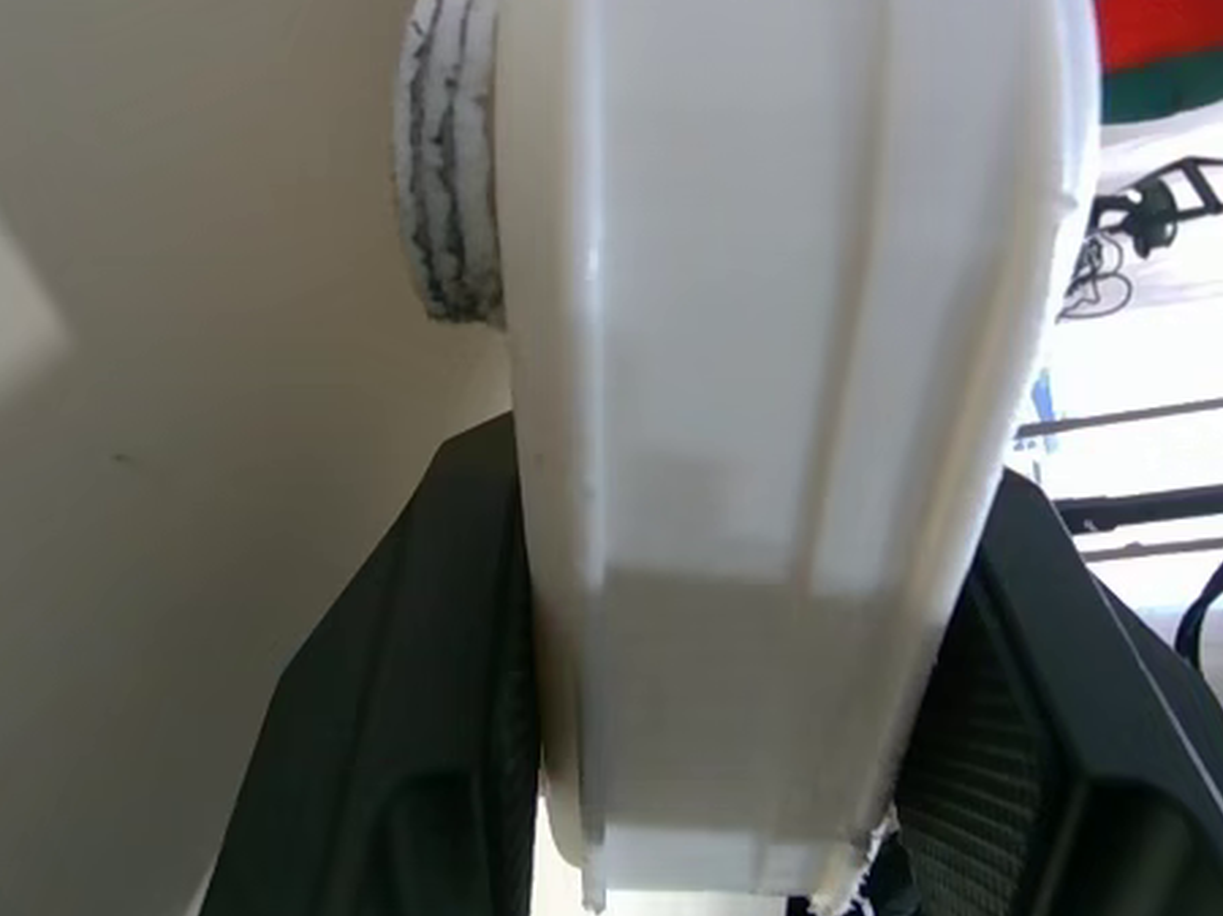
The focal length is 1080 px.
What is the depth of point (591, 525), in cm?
6.1
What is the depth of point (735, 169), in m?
0.057
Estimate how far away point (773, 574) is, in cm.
6.3
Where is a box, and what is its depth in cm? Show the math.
Position in the image: (781, 259)
Endpoints: (506, 313), (1055, 313)
Size in pixels = 1055 − 506 = 549 px
Actual size ≈ 3.0 cm
Depth = focal length × actual size / size in pixels = 1080 × 3.0 / 549 = 5.9 cm
